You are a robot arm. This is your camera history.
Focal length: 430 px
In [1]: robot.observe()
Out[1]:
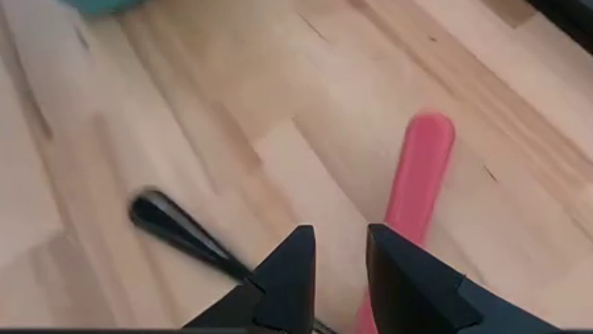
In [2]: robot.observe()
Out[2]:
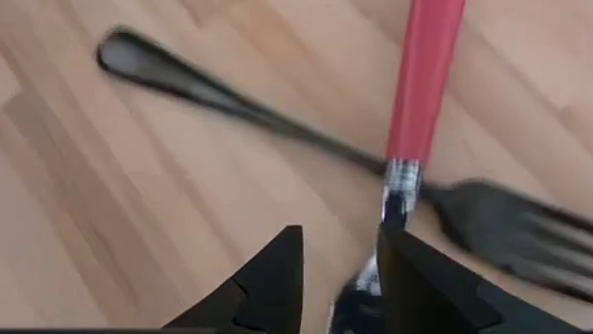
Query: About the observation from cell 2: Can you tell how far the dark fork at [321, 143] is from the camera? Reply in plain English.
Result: Looks like 14.9 cm.
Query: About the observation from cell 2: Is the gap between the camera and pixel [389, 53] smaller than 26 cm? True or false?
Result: True.
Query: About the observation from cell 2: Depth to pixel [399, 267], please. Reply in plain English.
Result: About 8.6 cm.
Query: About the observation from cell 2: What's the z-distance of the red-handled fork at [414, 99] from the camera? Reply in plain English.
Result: Looks like 13.0 cm.
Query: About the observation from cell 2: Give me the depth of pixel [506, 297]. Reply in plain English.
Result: It's roughly 6.7 cm from the lens.
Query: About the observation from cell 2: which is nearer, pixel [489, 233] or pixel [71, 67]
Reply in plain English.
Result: Pixel [489, 233] sits closer.
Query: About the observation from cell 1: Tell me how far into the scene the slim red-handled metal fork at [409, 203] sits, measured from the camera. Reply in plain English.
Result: 16.2 cm from the camera.
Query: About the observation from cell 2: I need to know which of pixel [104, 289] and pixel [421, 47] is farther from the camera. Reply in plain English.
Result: Pixel [104, 289] lies farther out.
